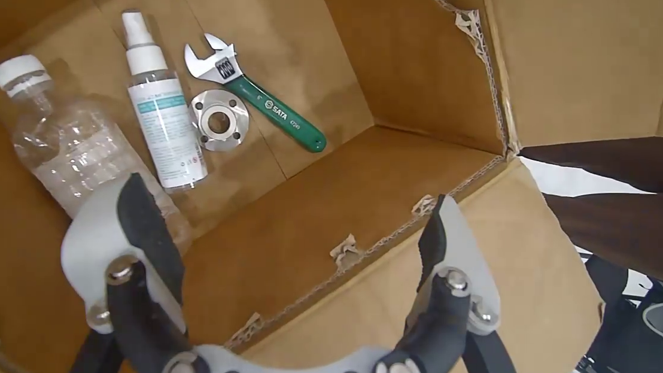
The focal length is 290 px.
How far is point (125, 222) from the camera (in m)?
0.085
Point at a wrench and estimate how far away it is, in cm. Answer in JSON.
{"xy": [255, 99], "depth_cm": 26.0}
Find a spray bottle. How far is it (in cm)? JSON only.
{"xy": [161, 116], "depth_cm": 22.0}
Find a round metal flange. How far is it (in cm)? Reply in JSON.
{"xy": [219, 121], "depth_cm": 26.5}
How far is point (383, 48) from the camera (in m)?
0.226
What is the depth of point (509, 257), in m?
0.163
